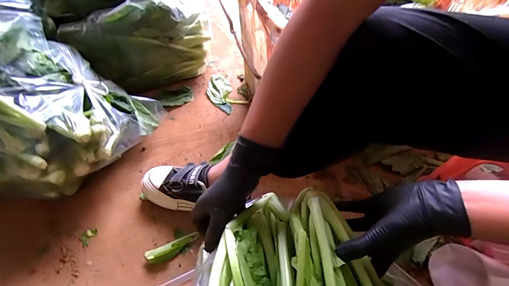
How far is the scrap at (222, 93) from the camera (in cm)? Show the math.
Endpoints: (212, 74), (241, 104)
Physical size ≈ 13.7 cm
Size in the image = √((241 − 212)² + (104 − 74)²) = 42 px
Focal length ≈ 260 px
Depth = focal length × physical size ÷ size in the image = 260 × 13.7 ÷ 42 = 84.8 cm
